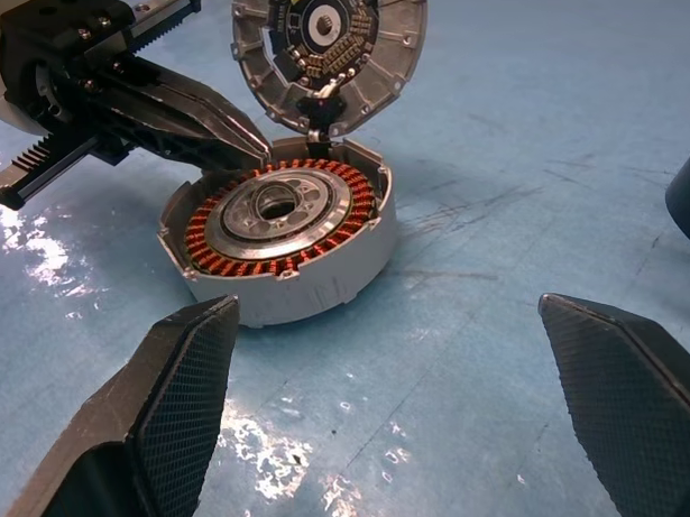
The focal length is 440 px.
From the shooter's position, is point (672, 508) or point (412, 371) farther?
point (412, 371)

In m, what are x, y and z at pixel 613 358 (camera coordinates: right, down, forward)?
(0.047, 0.018, 0.077)

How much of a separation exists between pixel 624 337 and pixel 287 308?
0.338ft

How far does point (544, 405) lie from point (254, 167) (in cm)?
13.2

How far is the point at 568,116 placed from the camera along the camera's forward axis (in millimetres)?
245

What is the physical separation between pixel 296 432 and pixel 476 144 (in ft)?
0.582

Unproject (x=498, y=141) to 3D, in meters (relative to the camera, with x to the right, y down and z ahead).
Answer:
(0.083, -0.063, 0.238)

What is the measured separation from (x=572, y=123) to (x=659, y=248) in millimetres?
98

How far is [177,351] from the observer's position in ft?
0.246

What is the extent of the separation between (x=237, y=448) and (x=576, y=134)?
22.1 centimetres

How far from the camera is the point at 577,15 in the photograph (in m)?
0.348

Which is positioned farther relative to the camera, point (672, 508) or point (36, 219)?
point (36, 219)

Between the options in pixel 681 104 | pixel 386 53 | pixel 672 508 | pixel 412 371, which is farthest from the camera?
pixel 681 104

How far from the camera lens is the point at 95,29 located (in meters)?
0.164

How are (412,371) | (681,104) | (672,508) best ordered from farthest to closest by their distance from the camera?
(681,104) > (412,371) > (672,508)

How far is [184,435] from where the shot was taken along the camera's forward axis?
2.86 inches

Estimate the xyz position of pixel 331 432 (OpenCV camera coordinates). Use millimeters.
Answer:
(-4, 55, 138)

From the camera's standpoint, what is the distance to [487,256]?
181mm

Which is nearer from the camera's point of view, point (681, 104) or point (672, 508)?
point (672, 508)

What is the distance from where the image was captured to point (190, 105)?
0.559 ft

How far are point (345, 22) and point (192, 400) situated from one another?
0.564 feet

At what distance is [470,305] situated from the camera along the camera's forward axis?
0.164 m

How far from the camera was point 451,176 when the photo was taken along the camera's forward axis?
8.76 inches
